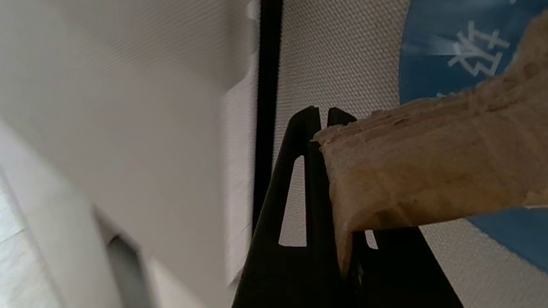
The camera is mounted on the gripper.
Pick the nearer of pixel 54,95 and pixel 26,135. Answer in JSON. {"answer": "pixel 54,95"}
Pick the nearer of pixel 4,86 and pixel 74,129. Answer in JSON. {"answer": "pixel 74,129"}
Please estimate how far pixel 54,95 lies from pixel 4,86. I need it in cm. Answer in JSON. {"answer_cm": 9.7}
Find the real distance, not the image one, between pixel 56,136 and pixel 1,83. I need it in cm. Answer in JSON. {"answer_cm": 7.7}
Find the depth of pixel 1,83. I need it in cm. Answer in JSON. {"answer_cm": 34.0}
Give me the depth of pixel 56,136. I need it in cm. Answer in JSON. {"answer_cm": 31.6}
